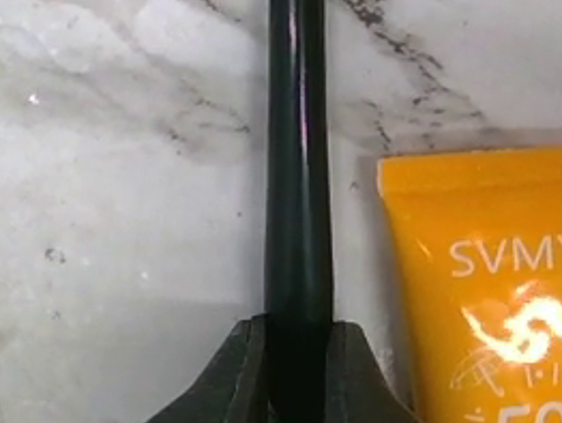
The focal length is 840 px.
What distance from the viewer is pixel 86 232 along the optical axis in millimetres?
148

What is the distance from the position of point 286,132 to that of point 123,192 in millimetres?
31

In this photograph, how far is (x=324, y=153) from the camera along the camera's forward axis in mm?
143

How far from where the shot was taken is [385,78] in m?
0.146

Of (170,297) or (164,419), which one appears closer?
(164,419)

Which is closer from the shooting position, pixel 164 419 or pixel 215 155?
pixel 164 419

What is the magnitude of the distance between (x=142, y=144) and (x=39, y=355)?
4.2 centimetres

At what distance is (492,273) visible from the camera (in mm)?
140

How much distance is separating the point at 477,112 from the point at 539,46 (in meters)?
0.016

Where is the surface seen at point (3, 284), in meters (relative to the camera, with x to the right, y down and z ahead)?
(-0.048, 0.013, 0.149)

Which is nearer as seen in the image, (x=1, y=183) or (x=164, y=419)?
(x=164, y=419)

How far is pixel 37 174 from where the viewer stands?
0.479 ft

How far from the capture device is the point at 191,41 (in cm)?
14.3

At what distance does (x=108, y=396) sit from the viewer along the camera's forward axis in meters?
0.153

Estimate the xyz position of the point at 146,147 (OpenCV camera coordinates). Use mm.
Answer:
(-23, -11, 146)

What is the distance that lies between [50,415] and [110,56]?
65 mm

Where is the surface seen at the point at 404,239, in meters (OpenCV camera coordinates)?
(0.021, 0.005, 0.142)

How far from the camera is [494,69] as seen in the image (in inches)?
5.78

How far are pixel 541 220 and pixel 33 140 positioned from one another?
0.286 ft

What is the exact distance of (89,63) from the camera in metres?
0.143
